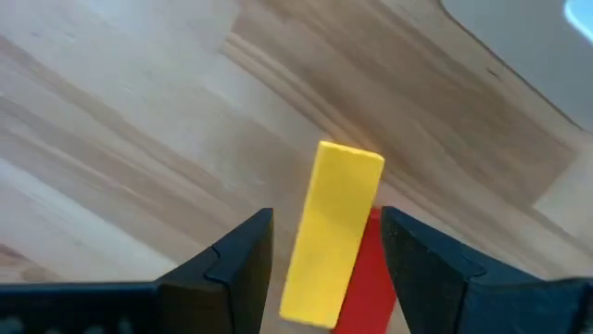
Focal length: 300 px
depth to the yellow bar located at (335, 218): 14.3 centimetres.
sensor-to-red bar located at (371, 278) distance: 15.0 centimetres.
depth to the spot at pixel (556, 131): 14.7 centimetres.
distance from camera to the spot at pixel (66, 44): 14.2 centimetres.
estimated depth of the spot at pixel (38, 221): 16.2 centimetres.
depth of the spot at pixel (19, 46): 14.3 centimetres.
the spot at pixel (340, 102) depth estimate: 14.6 centimetres.
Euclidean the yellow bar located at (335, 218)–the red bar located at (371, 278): 3.7 centimetres.
